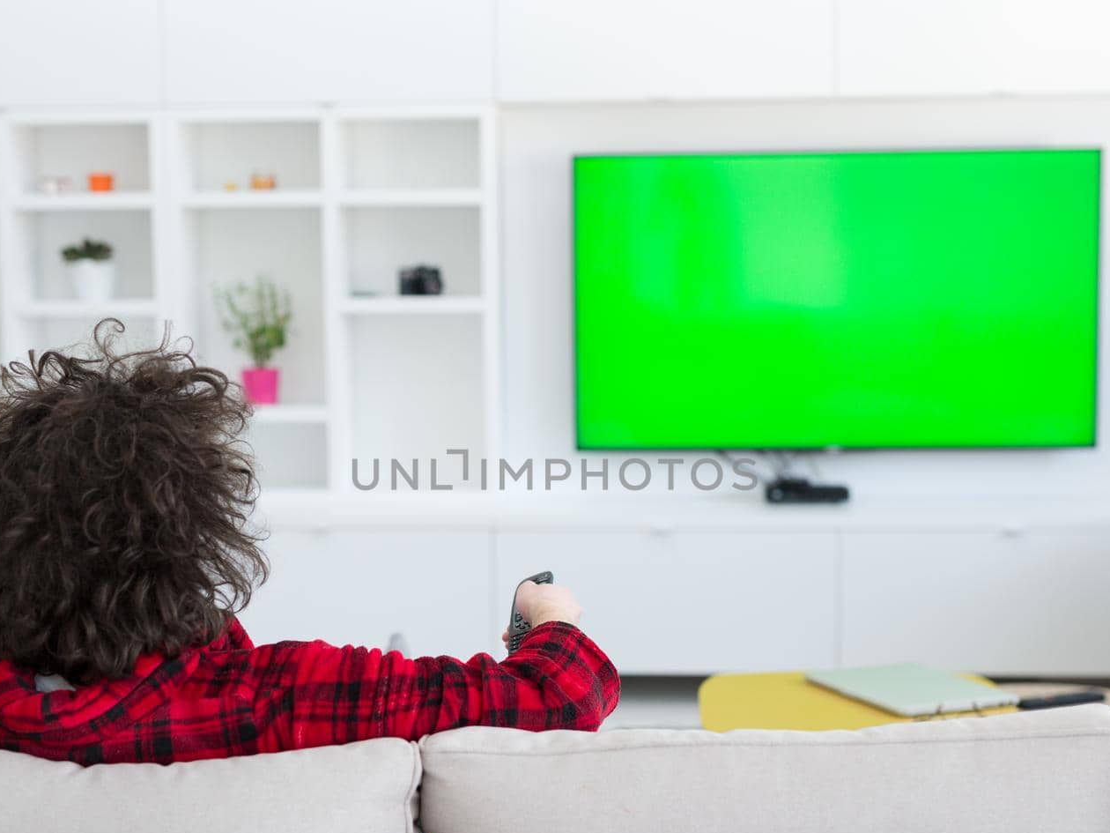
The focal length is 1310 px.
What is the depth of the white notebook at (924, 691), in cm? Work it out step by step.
Opposite edges: (806, 675), (1018, 699)
Physical size ≈ 39.6 cm
Apparent size = √((1018 - 806)² + (699 - 675)²) = 213 px
Distance = focal length · physical size / apparent size = 1310 · 39.6 / 213 = 243.5 cm
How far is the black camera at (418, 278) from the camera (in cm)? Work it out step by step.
Opposite edges: (397, 280), (444, 280)
Physical size ≈ 14.0 cm
Apparent size = 444 - 397 = 47 px
Distance = focal length · physical size / apparent size = 1310 · 14.0 / 47 = 390.2 cm
